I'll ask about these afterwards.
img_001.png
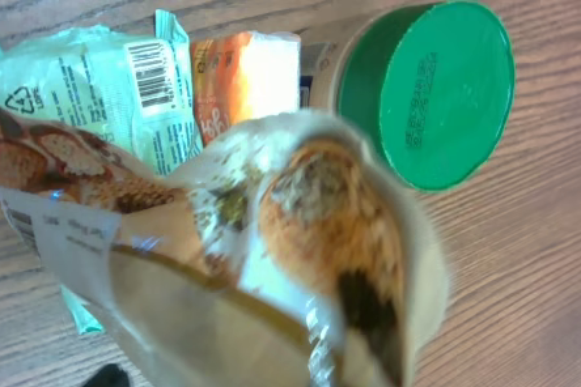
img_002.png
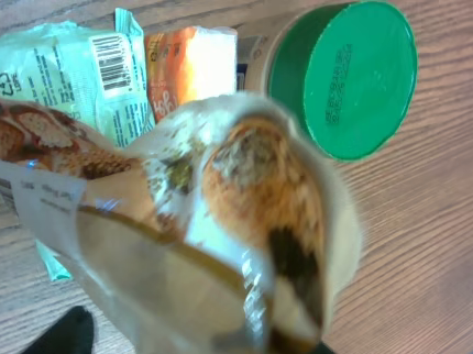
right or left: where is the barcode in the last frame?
left
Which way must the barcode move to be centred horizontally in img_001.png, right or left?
right
